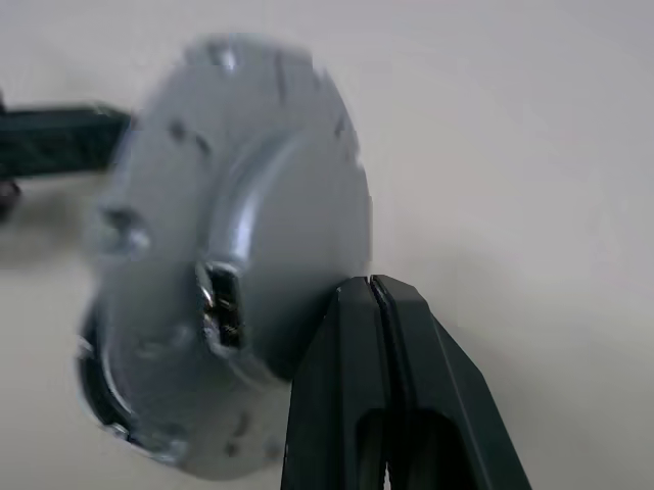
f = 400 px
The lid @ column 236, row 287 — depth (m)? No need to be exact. Somewhere near 0.07 metres.
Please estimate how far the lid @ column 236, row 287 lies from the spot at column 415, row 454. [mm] They're about 39 millimetres apart.
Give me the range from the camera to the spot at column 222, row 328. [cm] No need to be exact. The spot at column 222, row 328 sits about 7 centimetres away.
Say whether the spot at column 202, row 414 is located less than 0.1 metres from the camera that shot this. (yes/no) Yes.
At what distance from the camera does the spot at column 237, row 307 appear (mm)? About 69 millimetres from the camera.
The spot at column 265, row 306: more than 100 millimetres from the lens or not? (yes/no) No.
